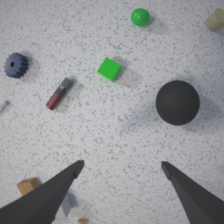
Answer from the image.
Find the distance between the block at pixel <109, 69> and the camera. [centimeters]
18.9
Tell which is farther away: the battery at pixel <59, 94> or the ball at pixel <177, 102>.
battery
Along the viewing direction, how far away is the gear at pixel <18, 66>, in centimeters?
20.0
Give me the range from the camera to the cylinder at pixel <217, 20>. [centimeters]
16.6
